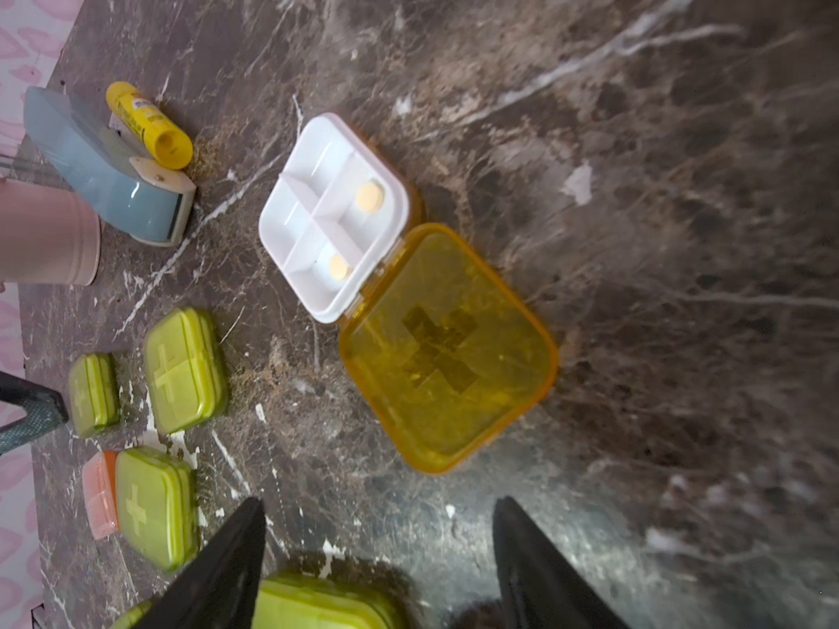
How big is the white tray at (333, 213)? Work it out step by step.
Real span ≈ 6.6 cm
Edge pixels: (288, 281), (373, 152)
Span in the image = √((373 − 288)² + (281 − 152)²) = 154 px
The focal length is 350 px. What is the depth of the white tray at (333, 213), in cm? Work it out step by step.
Distance from the camera = focal length × real span / span in the image = 350 × 6.6 / 154 = 15.0 cm
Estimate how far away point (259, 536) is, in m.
0.093
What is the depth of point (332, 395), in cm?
17.5
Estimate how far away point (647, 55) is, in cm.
10.0
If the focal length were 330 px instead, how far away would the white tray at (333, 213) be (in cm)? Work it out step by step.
Distance from the camera = focal length × real span / span in the image = 330 × 6.6 / 154 = 14.1 cm
